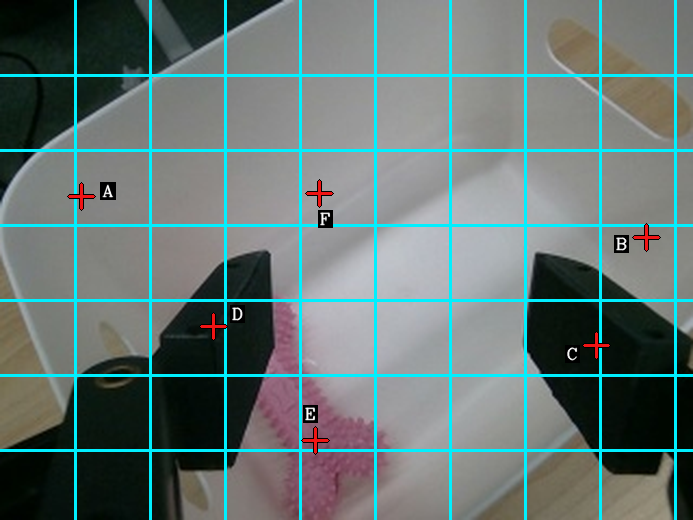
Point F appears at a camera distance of 298 mm.
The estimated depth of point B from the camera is 250 mm.
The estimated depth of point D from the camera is 73 mm.
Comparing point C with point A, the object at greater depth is point A.
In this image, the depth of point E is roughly 236 mm.
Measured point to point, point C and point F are 235 mm apart.
